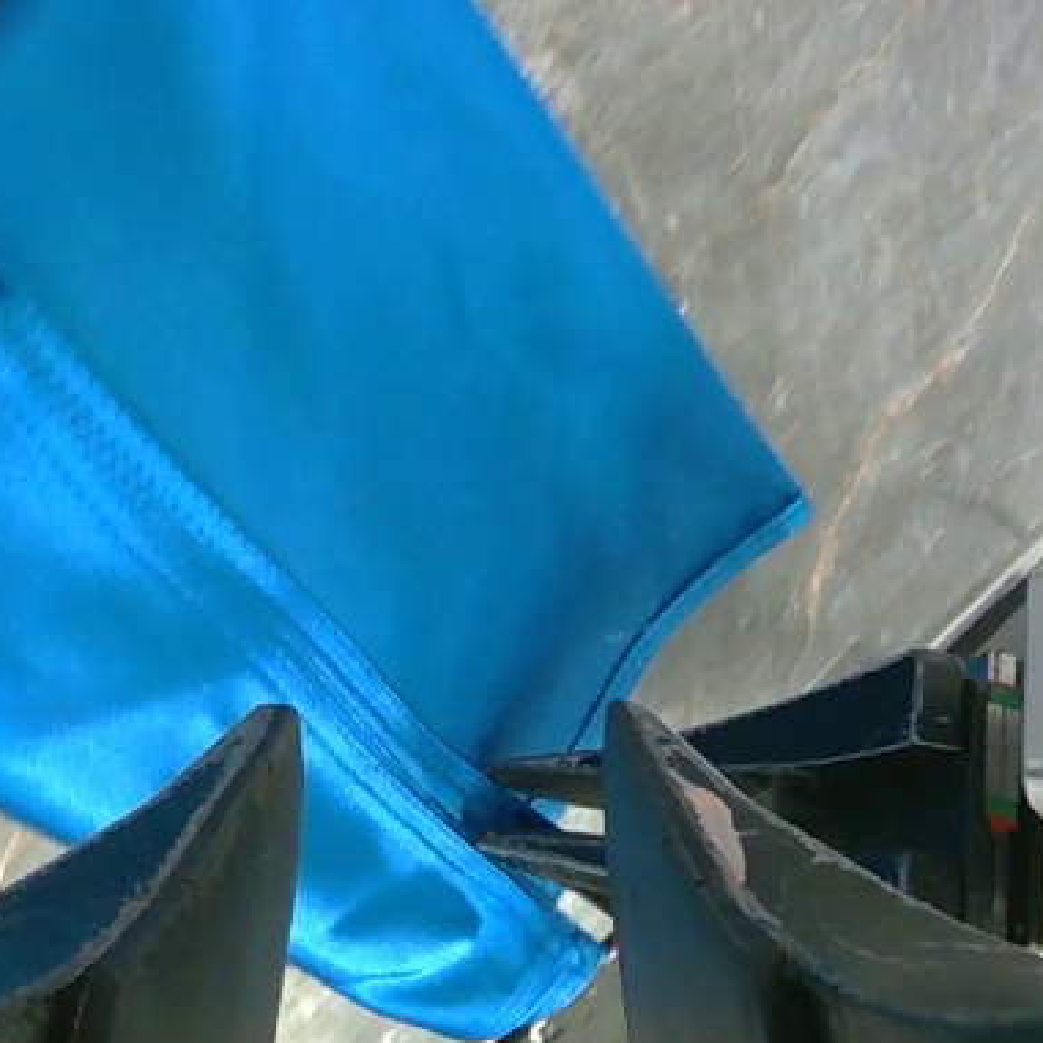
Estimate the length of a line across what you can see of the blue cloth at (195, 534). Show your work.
True size ≈ 18.2 cm
Endpoints: (32, 826), (483, 21)
Size in pixels = sqrt((483 - 32)^2 + (826 - 21)^2) = 923 px
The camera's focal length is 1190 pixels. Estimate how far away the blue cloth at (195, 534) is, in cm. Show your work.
Depth = focal length * true size / size in pixels = 1190 * 18.2 / 923 = 23.5 cm
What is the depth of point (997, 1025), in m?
0.042
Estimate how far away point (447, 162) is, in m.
0.247
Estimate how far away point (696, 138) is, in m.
0.304
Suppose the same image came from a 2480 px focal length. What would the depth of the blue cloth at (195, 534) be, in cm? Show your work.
Depth = focal length * true size / size in pixels = 2480 * 18.2 / 923 = 48.9 cm
